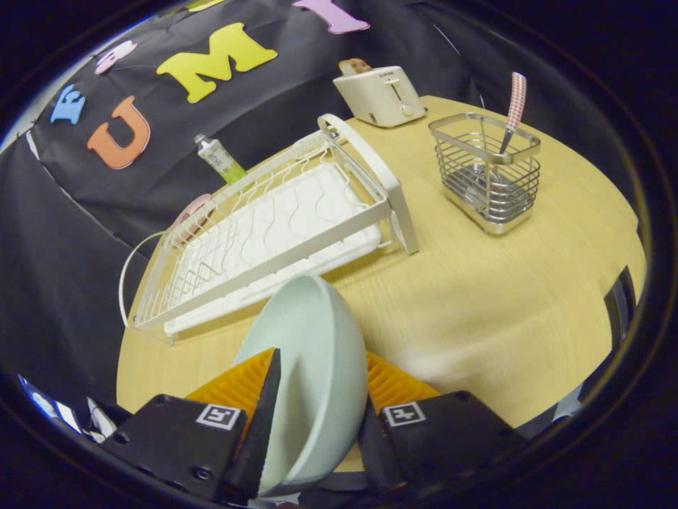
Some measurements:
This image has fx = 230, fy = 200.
Operator: Give me the direct distance from the surface at (427, 288) to the wooden table at (491, 312).
Options: 0.120 m | 0.066 m
Robot: 0.066 m
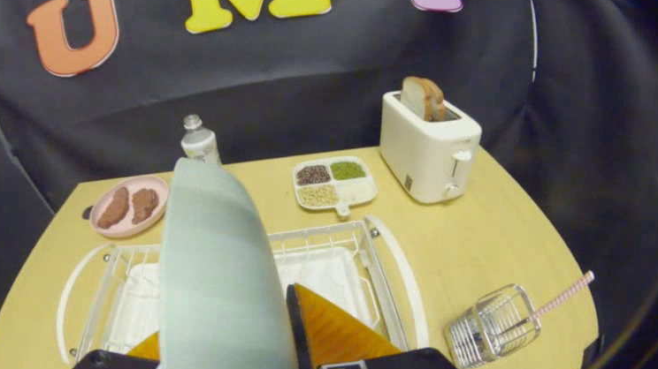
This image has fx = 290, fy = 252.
Operator: Give me the direct distance from the wooden table at (489, 241) to the white toaster at (429, 148).
Options: 0.240 m | 1.099 m | 0.513 m | 0.112 m
Robot: 0.240 m
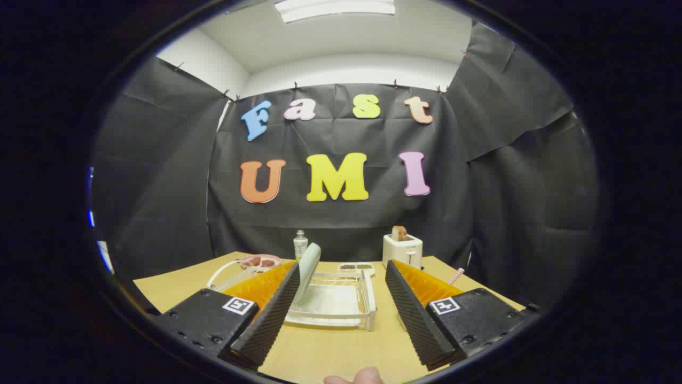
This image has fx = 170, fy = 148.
Operator: Give me the direct distance from the white toaster at (402, 251) to the pink bowl at (258, 261).
Options: 0.664 m | 0.429 m
Robot: 0.664 m
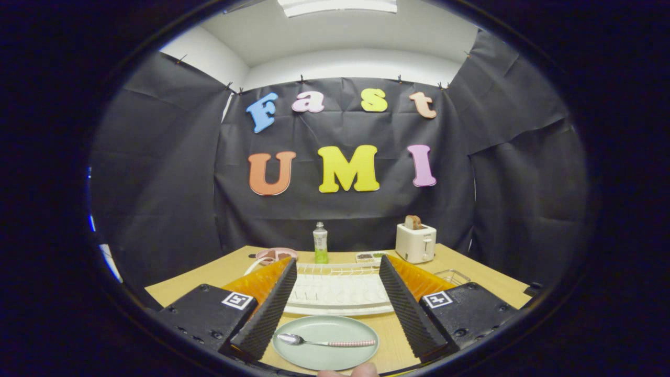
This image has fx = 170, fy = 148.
Operator: Give me the direct distance from the white dish rack at (337, 287) to the pinkish dish at (276, 255).
Options: 0.276 m | 0.423 m
Robot: 0.423 m
